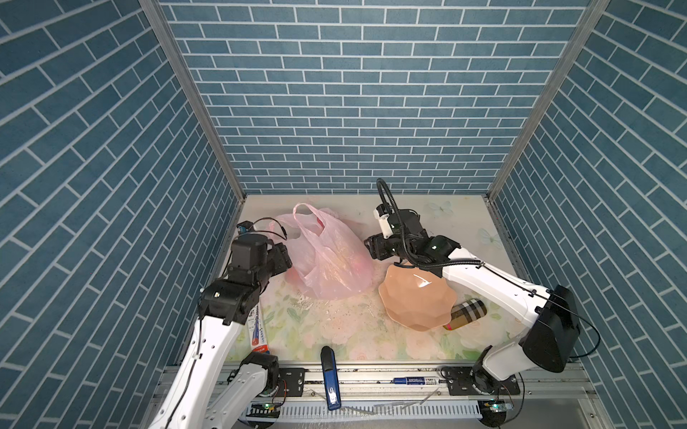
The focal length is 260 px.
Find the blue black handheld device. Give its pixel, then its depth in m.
(328, 360), 0.774 m
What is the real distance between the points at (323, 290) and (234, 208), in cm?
68.8
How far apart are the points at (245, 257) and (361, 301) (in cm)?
51.9
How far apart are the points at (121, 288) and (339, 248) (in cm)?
55.7
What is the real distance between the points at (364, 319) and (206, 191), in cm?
74.6
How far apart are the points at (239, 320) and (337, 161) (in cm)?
79.5
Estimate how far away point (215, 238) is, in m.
1.059
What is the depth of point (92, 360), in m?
0.563
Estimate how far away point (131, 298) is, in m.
0.656
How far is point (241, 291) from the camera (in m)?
0.468
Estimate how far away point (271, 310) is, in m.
0.889
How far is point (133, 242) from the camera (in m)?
0.661
